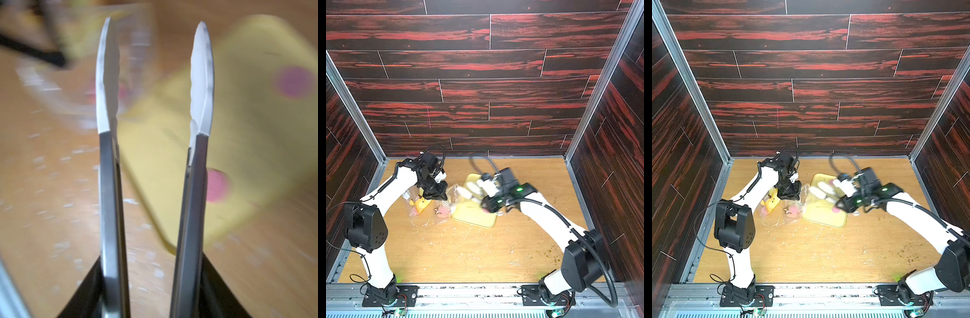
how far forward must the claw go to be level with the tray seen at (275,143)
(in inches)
Around 6.3 in.
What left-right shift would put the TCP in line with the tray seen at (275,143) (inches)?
Right: 6.7 in.
